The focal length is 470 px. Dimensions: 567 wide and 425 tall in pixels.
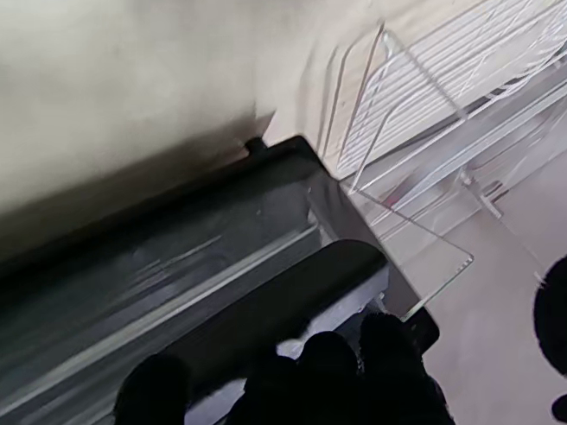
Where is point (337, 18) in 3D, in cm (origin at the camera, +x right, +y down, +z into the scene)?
(3.1, -11.0, 26.6)

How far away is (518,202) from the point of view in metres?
0.813

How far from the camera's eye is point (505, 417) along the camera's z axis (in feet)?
2.196

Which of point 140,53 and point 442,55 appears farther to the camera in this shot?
point 442,55

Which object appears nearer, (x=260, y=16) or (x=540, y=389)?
(x=260, y=16)

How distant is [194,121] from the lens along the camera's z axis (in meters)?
0.280

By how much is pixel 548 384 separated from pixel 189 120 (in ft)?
2.347

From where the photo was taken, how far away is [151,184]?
0.324m

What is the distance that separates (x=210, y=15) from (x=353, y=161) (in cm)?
36.4

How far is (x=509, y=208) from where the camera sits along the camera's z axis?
807 mm

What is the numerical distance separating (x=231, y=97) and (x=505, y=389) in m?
0.648

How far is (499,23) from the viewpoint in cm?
44.0

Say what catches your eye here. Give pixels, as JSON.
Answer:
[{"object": "handle", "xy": [276, 308]}]

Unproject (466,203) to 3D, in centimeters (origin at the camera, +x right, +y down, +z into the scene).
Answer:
(32.6, -1.6, 80.4)

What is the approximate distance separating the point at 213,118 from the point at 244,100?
0.069ft

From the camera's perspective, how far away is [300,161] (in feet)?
1.056

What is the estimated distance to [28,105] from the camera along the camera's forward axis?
194mm

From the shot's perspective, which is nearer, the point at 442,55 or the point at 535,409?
the point at 442,55
